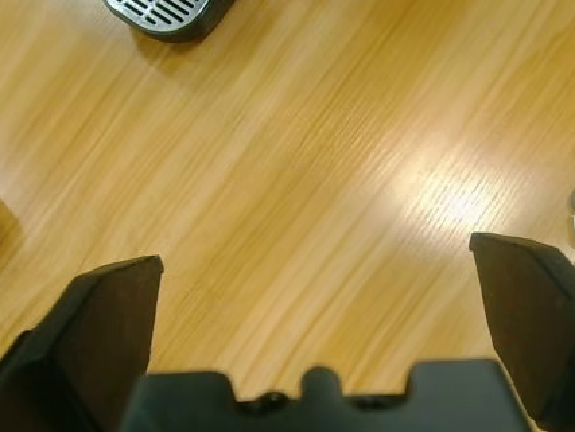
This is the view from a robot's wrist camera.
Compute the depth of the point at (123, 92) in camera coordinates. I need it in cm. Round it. 33 centimetres
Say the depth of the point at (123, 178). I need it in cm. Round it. 32 centimetres
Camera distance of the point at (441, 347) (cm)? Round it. 27 centimetres
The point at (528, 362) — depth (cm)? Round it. 8 centimetres
